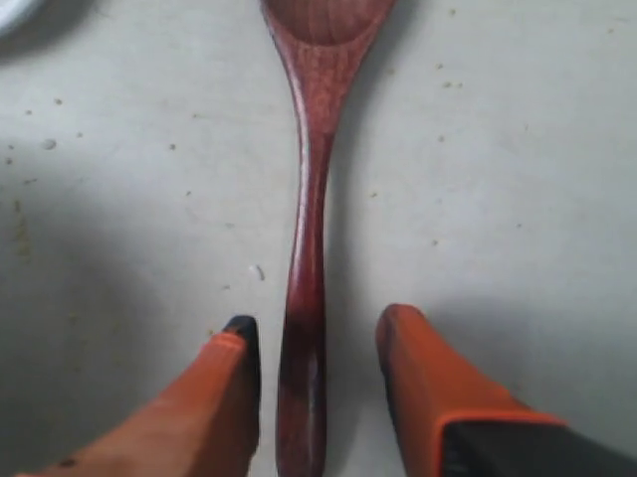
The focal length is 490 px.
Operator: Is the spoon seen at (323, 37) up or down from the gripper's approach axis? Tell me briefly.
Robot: You'd move up.
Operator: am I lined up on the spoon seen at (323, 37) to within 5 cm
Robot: Nope.
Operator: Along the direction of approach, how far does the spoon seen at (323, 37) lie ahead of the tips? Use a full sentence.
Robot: The axial distance from the jaws to the spoon seen at (323, 37) is 38 mm.
